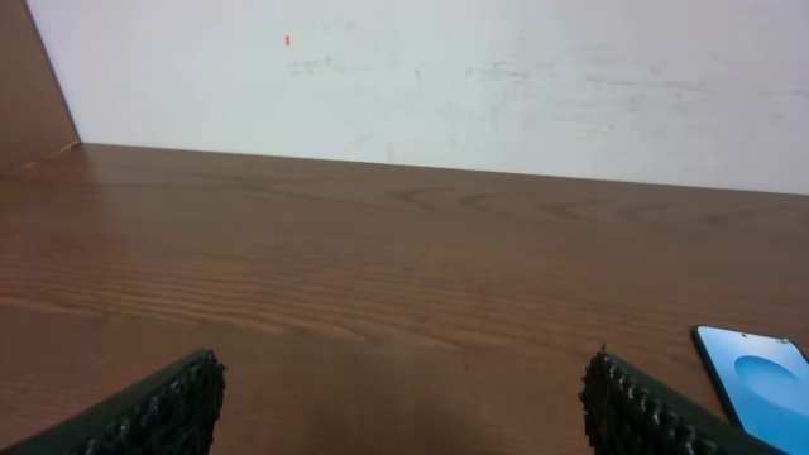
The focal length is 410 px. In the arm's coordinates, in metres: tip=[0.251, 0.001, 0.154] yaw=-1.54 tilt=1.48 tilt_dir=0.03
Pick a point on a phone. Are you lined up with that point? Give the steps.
Phone: at (756, 365)
Going straight down, the gripper lands: below the picture
Offset right in the picture ≈ 0.273 m
Offset up in the picture ≈ 0.147 m
Picture right, in the arm's axes = (cos(yaw), sin(yaw)) = (cos(-1.54), sin(-1.54)) = (0.031, -1.000)
Picture up, in the arm's axes = (-sin(yaw), cos(yaw)) = (1.000, 0.031)
Move = offset right × picture right + offset up × picture up = 0.273 × (0.031, -1.000) + 0.147 × (1.000, 0.031) = (0.155, -0.268) m
New position = tip + move = (0.251, 0.001) + (0.155, -0.268) = (0.406, -0.267) m
Length of the move = √(0.155² + (-0.268)²) = 0.310 m
Lined up (within 0.02 m)? 0.310 ≥ 0.02, so no
